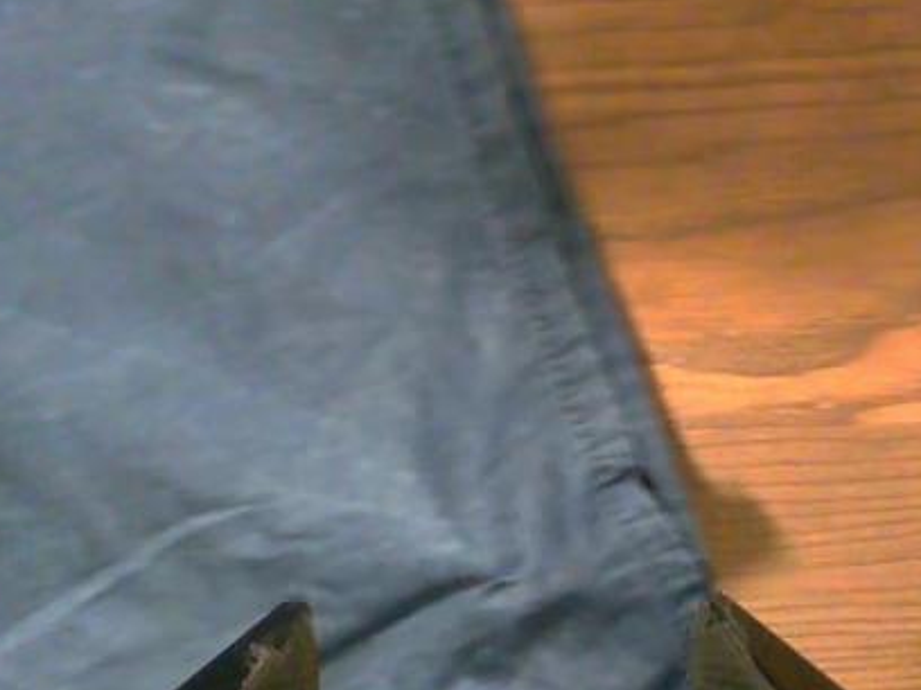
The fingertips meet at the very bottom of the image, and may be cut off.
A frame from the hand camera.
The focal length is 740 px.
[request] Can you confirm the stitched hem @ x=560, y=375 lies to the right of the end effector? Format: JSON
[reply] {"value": true}
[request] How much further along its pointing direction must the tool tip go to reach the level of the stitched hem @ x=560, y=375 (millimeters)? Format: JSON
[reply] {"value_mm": 96}
